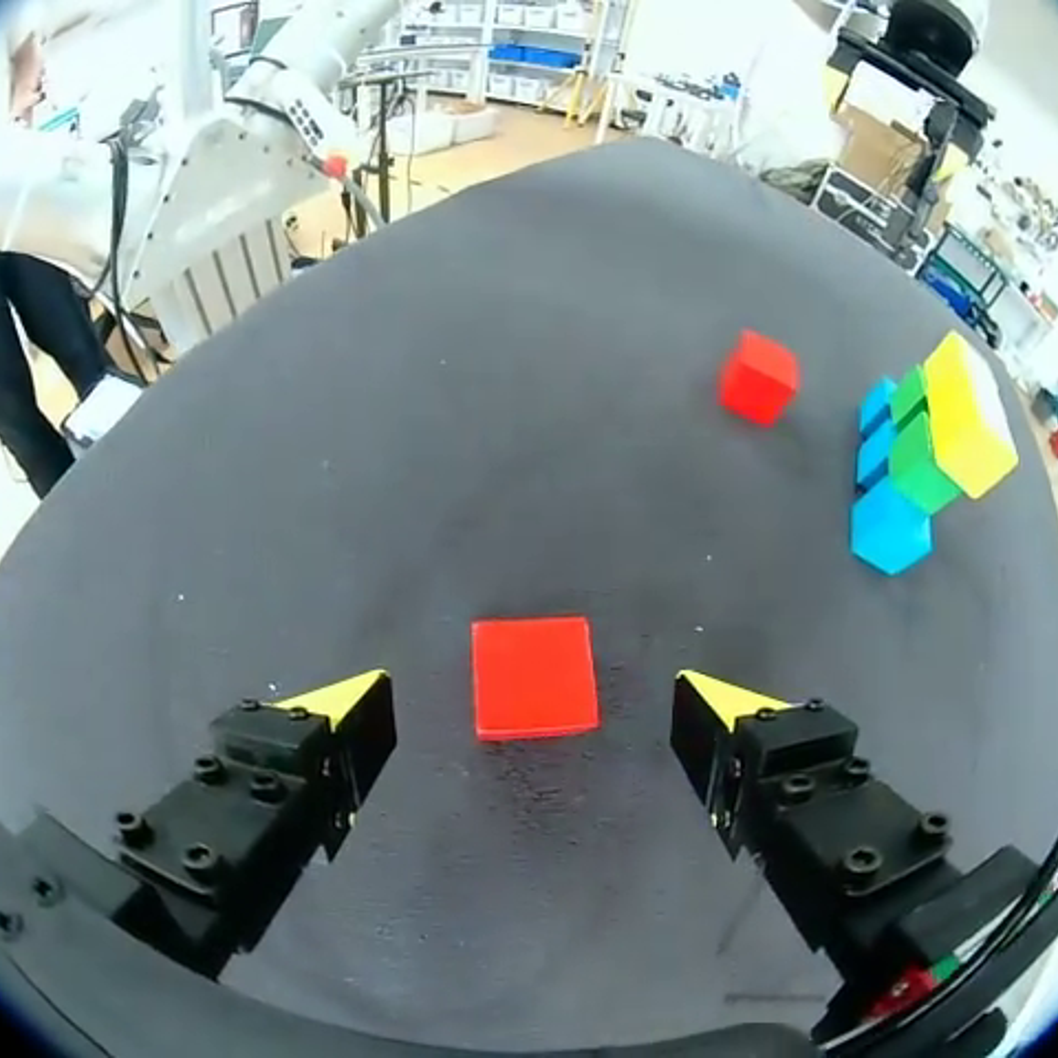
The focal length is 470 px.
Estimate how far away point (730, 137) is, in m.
2.651
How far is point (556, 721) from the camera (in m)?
0.104
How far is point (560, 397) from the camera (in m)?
0.197
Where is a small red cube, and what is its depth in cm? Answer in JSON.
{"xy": [532, 666], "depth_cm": 11.0}
